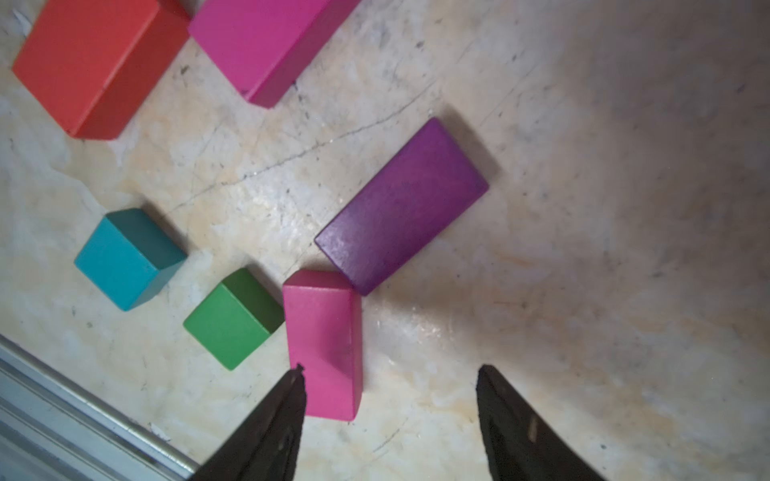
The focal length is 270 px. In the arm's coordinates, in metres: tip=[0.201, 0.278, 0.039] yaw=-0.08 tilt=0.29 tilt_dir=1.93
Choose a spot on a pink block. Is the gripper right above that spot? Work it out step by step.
Pink block: at (323, 346)
Where the gripper would land: (395, 342)
Offset right in the image ~ -0.027 m
Offset up in the image ~ 0.007 m
Image right, in the arm's axes = (cos(yaw), sin(yaw)) = (cos(-0.08), sin(-0.08)) = (0.997, -0.080)
Image up, in the arm's axes = (-sin(yaw), cos(yaw)) = (0.080, 0.997)
Move = offset right * image right + offset up * image up = -0.027 * (0.997, -0.080) + 0.007 * (0.080, 0.997) = (-0.026, 0.009) m
New position = tip + move = (0.201, 0.278) + (-0.026, 0.009) = (0.175, 0.287) m
Distance to move = sqrt((-0.026)**2 + 0.009**2) = 0.028 m
Lined up (within 0.02 m)? 0.028 >= 0.02, so no
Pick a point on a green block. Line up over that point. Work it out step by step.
Green block: at (233, 318)
Where the gripper would land: (395, 342)
Offset right in the image ~ -0.066 m
Offset up in the image ~ 0.014 m
Image right, in the arm's axes = (cos(yaw), sin(yaw)) = (cos(-0.08), sin(-0.08)) = (0.997, -0.080)
Image up, in the arm's axes = (-sin(yaw), cos(yaw)) = (0.080, 0.997)
Move = offset right * image right + offset up * image up = -0.066 * (0.997, -0.080) + 0.014 * (0.080, 0.997) = (-0.065, 0.019) m
New position = tip + move = (0.201, 0.278) + (-0.065, 0.019) = (0.136, 0.297) m
Distance to move = sqrt((-0.065)**2 + 0.019**2) = 0.068 m
Lined up already (within 0.02 m)? 0.068 >= 0.02, so no
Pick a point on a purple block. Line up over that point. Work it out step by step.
Purple block: at (402, 206)
Where the gripper would land: (395, 342)
Offset right in the image ~ 0.003 m
Offset up in the image ~ 0.059 m
Image right, in the arm's axes = (cos(yaw), sin(yaw)) = (cos(-0.08), sin(-0.08)) = (0.997, -0.080)
Image up, in the arm's axes = (-sin(yaw), cos(yaw)) = (0.080, 0.997)
Move = offset right * image right + offset up * image up = 0.003 * (0.997, -0.080) + 0.059 * (0.080, 0.997) = (0.008, 0.059) m
New position = tip + move = (0.201, 0.278) + (0.008, 0.059) = (0.209, 0.337) m
Distance to move = sqrt(0.008**2 + 0.059**2) = 0.060 m
Lined up already (within 0.02 m)? 0.060 >= 0.02, so no
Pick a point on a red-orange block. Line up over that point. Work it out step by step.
Red-orange block: at (96, 63)
Where the gripper would land: (395, 342)
Offset right in the image ~ -0.105 m
Offset up in the image ~ 0.104 m
Image right, in the arm's axes = (cos(yaw), sin(yaw)) = (cos(-0.08), sin(-0.08)) = (0.997, -0.080)
Image up, in the arm's axes = (-sin(yaw), cos(yaw)) = (0.080, 0.997)
Move = offset right * image right + offset up * image up = -0.105 * (0.997, -0.080) + 0.104 * (0.080, 0.997) = (-0.096, 0.112) m
New position = tip + move = (0.201, 0.278) + (-0.096, 0.112) = (0.105, 0.390) m
Distance to move = sqrt((-0.096)**2 + 0.112**2) = 0.148 m
Lined up already (within 0.02 m)? 0.148 >= 0.02, so no
